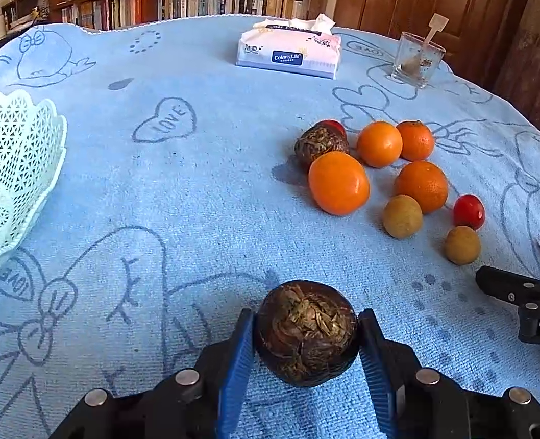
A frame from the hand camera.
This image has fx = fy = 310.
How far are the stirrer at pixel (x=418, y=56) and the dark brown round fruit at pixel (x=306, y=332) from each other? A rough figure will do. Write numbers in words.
forty-four centimetres
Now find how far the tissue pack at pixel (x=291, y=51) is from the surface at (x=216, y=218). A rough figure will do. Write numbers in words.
twenty-six centimetres
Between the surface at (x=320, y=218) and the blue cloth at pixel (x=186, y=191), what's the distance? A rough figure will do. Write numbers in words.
nine centimetres
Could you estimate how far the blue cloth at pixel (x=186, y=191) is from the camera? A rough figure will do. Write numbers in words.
twenty centimetres
